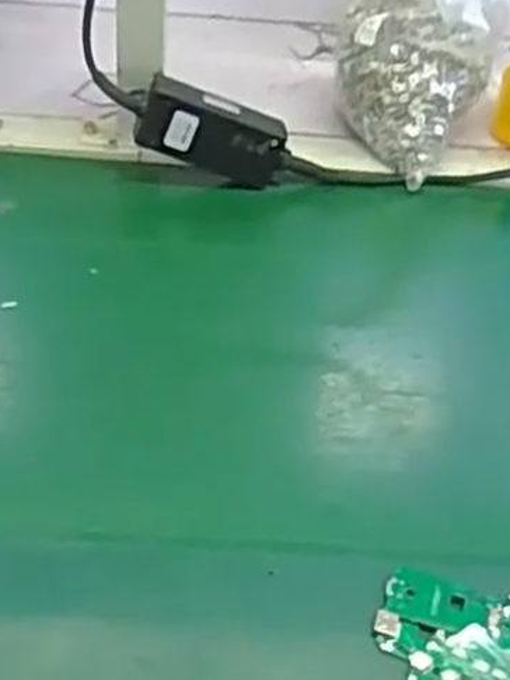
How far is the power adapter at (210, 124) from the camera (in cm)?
75.9
